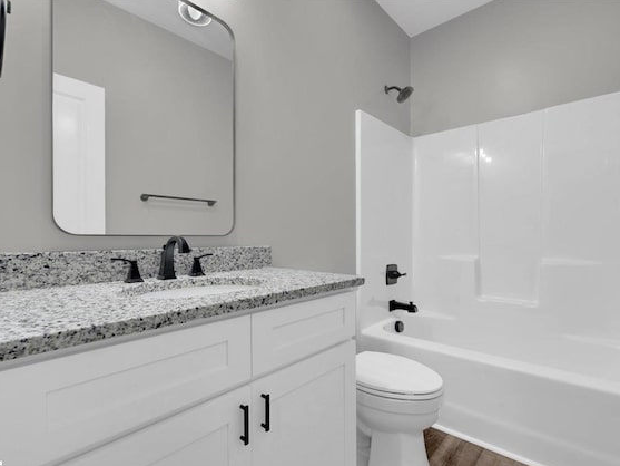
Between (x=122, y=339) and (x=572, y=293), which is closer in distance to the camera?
(x=122, y=339)

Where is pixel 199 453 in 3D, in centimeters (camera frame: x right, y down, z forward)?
(-23, 46, 72)

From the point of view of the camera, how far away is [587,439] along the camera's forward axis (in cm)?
136

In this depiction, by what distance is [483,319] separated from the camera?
2.26m

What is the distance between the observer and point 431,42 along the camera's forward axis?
2.59m

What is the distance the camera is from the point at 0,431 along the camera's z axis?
0.50m

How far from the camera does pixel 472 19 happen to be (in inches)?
93.5

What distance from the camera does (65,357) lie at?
56cm

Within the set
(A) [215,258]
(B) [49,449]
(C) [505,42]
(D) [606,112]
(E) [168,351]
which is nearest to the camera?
(B) [49,449]

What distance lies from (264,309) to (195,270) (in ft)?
1.53

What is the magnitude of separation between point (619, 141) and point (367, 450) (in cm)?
216

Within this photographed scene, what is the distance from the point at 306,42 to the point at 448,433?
2.21 m

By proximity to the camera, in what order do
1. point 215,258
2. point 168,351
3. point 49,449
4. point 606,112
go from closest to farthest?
point 49,449 < point 168,351 < point 215,258 < point 606,112

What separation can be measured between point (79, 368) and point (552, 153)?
2.50 m

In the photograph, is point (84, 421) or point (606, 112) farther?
point (606, 112)

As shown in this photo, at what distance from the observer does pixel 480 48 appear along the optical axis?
234 centimetres

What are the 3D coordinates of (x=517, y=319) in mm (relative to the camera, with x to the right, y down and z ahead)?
(1353, 564, 2129)

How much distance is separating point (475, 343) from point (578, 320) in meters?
0.62

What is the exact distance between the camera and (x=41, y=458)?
21.0 inches

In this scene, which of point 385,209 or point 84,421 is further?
point 385,209

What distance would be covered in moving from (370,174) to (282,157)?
723 mm

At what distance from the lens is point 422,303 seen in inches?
100

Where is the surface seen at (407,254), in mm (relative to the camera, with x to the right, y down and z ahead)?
(756, 167, 2549)
